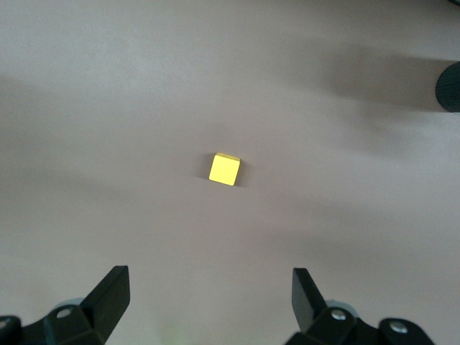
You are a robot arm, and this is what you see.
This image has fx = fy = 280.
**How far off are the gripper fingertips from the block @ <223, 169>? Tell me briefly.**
My estimate: 38 cm.

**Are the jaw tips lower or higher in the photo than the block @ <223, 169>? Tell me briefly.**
In the photo, the jaw tips appear lower than the block @ <223, 169>.

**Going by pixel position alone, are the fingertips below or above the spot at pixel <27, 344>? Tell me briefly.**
In the picture, the fingertips are above the spot at pixel <27, 344>.

